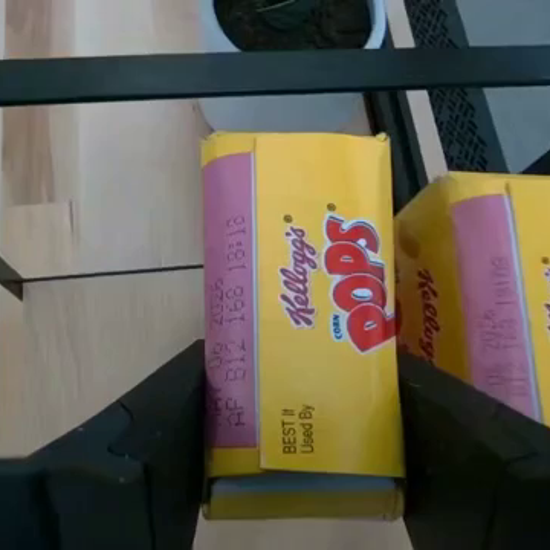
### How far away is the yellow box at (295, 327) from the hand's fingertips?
Around 0.026 metres.

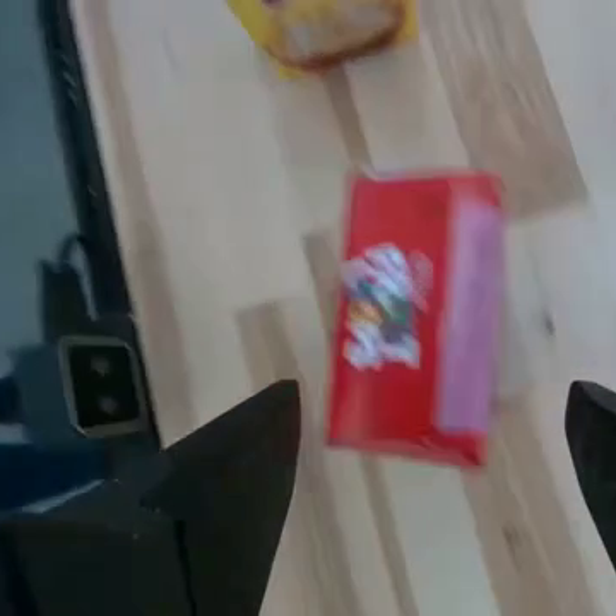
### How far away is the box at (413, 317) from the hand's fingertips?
Around 0.029 metres.

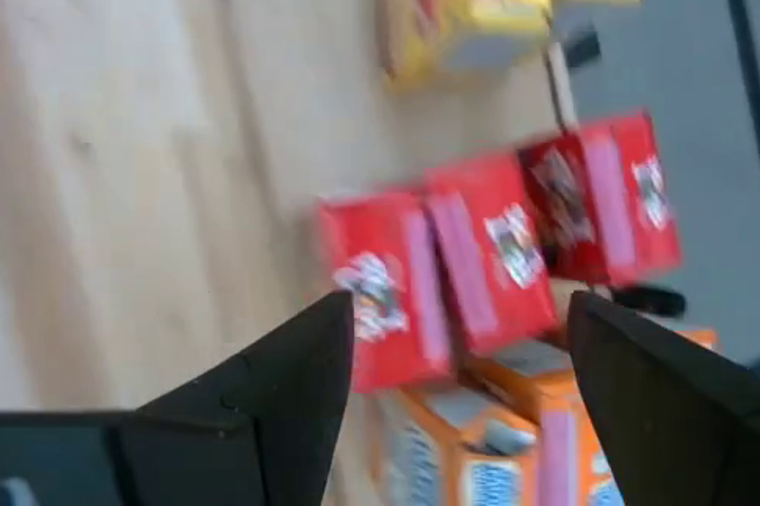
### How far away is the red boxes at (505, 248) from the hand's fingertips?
Around 0.071 metres.

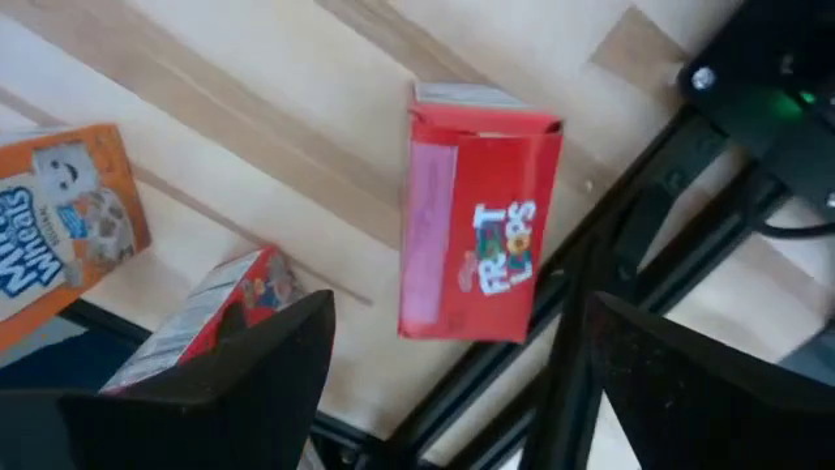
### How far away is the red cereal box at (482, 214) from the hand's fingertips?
Around 0.027 metres.

